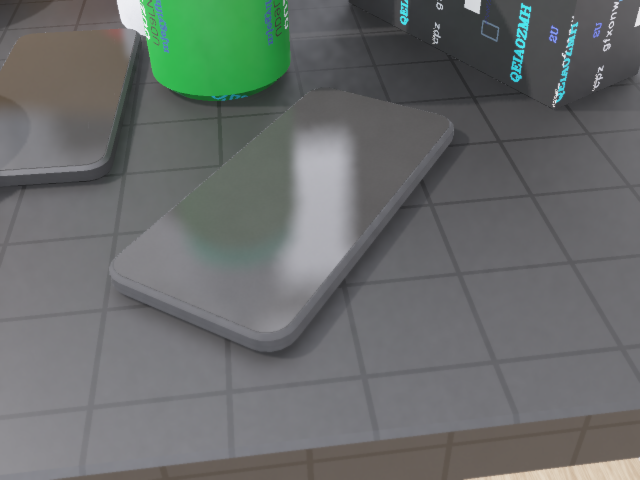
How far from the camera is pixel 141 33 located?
0.419m

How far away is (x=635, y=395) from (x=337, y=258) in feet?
0.337

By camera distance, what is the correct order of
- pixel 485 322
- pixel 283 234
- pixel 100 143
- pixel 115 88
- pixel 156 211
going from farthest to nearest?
pixel 115 88 > pixel 100 143 > pixel 156 211 > pixel 283 234 > pixel 485 322

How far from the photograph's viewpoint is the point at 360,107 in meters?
0.333

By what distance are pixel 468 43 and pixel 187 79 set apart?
0.144 meters

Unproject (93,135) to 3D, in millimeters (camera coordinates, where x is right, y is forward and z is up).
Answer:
(-99, 320, 46)

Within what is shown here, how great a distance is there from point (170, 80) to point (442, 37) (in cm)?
14.6

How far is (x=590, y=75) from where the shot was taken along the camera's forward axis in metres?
0.345

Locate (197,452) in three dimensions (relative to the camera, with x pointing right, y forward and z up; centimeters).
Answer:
(-3.4, 20.3, -5.9)

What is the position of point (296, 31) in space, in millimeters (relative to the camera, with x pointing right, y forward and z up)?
(-14, 419, 120)

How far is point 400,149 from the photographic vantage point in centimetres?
30.5

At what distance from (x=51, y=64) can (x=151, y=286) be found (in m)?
0.187

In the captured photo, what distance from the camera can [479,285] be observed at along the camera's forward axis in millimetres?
253

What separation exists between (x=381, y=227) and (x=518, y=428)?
0.302ft

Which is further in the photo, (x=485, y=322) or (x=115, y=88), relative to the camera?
(x=115, y=88)

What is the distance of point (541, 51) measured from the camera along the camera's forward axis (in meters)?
0.336

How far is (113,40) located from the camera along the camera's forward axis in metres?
0.395

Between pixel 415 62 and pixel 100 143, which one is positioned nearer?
pixel 100 143

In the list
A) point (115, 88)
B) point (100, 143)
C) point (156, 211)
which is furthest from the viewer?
point (115, 88)

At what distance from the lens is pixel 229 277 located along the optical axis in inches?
9.71

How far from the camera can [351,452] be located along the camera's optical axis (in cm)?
21.0
